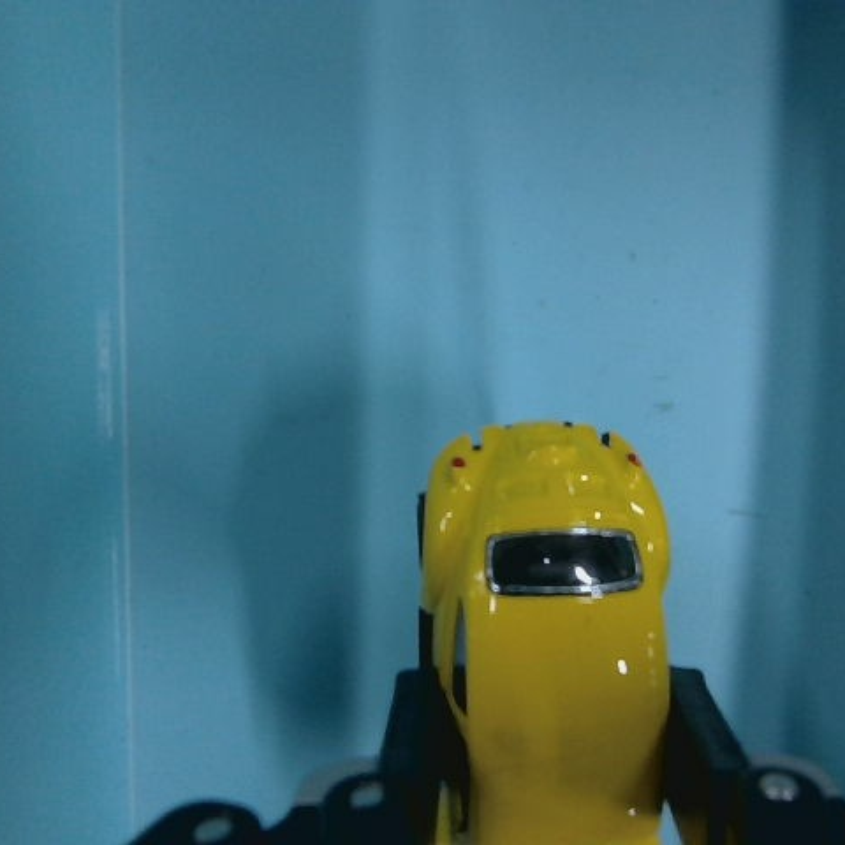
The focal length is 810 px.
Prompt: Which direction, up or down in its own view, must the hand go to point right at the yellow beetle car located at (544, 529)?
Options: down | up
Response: up

